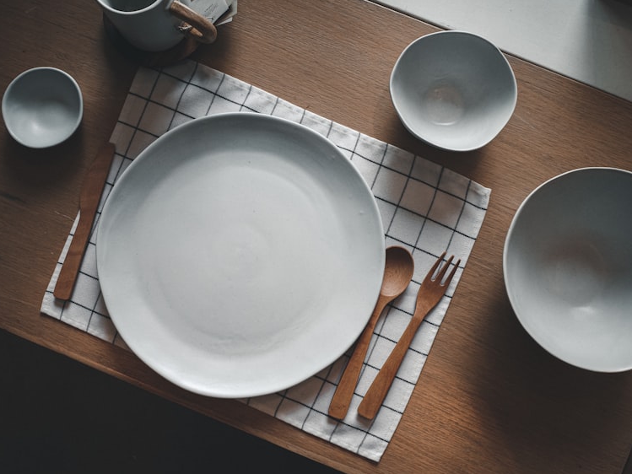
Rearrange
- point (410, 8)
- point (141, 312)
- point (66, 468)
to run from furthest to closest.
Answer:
point (66, 468)
point (410, 8)
point (141, 312)

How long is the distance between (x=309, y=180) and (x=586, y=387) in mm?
463

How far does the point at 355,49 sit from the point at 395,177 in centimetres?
19

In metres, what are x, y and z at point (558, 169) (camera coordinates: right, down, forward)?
(0.33, -0.09, 0.76)

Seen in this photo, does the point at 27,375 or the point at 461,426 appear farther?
the point at 27,375

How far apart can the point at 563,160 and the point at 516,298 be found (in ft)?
0.70

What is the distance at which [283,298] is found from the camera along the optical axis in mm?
697

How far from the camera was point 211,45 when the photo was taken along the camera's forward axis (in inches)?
29.3

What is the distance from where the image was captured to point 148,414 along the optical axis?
1.25m

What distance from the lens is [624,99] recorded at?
78 cm

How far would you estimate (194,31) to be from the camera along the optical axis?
0.66m

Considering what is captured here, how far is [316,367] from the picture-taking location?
665 millimetres

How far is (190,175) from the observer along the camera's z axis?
0.70m

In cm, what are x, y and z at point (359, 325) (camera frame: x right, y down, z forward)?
(6, 11, 68)

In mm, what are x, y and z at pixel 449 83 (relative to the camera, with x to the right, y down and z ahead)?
(182, -210, 750)

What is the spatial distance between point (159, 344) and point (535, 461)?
1.70 ft

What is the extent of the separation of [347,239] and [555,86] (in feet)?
1.21

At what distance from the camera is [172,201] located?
70cm

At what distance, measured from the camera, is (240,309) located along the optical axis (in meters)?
0.69

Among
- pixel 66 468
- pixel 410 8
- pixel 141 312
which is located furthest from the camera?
pixel 66 468

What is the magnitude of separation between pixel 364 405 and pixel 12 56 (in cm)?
67

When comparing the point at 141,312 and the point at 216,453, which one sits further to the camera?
the point at 216,453

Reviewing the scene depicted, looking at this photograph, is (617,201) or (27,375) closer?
(617,201)
